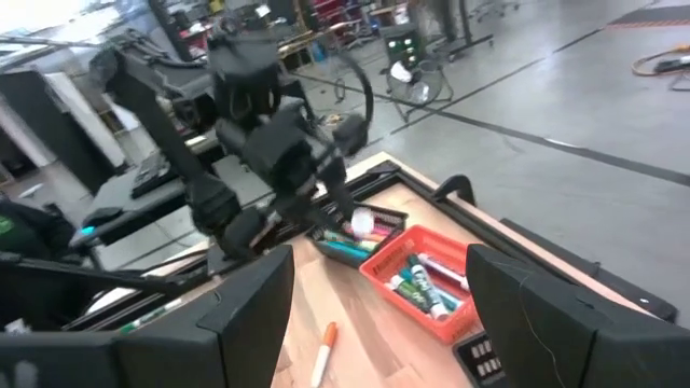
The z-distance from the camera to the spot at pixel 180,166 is 60 centimeters.
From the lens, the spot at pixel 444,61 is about 473 centimeters away.
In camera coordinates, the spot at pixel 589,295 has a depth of 7 centimeters.
